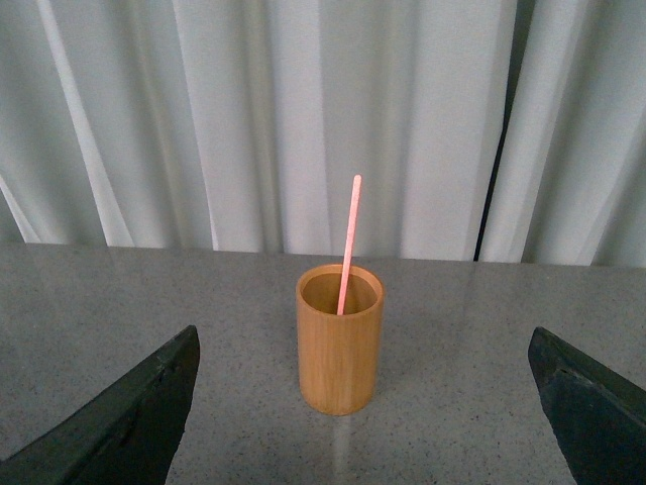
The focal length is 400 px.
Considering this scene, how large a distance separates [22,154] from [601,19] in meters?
0.853

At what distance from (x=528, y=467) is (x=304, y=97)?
1.586ft

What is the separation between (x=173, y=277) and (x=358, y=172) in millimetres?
329

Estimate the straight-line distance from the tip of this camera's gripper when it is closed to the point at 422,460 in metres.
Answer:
0.323

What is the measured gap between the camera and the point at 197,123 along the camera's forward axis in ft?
1.849

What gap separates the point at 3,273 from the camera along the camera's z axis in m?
0.638

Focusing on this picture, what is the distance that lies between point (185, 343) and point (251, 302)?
19.04 inches

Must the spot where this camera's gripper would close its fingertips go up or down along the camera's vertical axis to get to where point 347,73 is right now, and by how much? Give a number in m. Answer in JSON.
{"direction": "up", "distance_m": 0.251}

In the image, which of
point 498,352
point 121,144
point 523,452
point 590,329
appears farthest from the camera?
point 121,144

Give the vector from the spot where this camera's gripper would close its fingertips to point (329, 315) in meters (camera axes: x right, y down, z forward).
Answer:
(-0.003, 0.035, 0.237)

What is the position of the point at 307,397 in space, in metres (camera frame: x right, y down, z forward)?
(-0.017, 0.155, 0.413)

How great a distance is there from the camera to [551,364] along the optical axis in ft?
0.296

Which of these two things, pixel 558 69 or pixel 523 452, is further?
pixel 558 69

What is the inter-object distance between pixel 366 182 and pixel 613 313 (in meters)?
0.388

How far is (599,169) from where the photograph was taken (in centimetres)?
56.6

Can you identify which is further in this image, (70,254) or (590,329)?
(70,254)

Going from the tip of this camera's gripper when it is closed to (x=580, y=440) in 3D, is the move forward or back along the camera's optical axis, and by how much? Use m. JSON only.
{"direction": "back", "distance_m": 0.018}

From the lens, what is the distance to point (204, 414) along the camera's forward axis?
40.5 centimetres

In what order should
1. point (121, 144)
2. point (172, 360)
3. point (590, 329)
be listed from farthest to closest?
1. point (121, 144)
2. point (590, 329)
3. point (172, 360)

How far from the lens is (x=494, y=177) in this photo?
61.6cm

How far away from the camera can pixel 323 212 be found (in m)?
0.636

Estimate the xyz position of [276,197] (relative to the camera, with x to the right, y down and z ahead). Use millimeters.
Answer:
(-80, -84, 677)

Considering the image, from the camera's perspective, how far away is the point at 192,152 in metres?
0.638

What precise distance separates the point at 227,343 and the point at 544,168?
51.3 centimetres

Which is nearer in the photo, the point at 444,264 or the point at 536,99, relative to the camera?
the point at 536,99

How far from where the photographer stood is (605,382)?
7.7 cm

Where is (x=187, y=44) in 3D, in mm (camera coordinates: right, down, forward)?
(-174, -257, 507)
